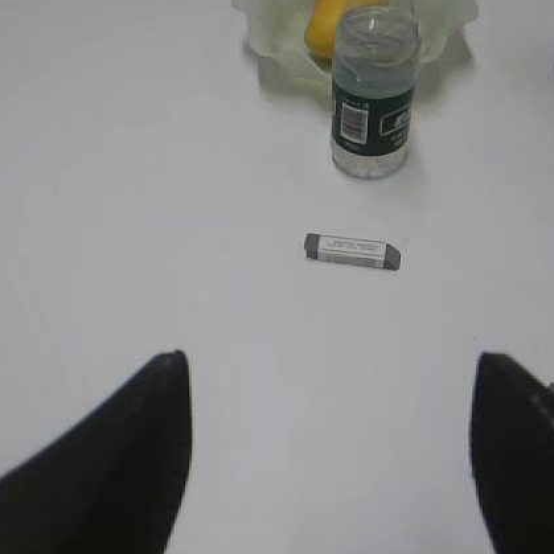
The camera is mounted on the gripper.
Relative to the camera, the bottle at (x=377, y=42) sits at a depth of 41.2 cm.
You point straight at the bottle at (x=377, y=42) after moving 3.5 cm to the right and 3.5 cm up.
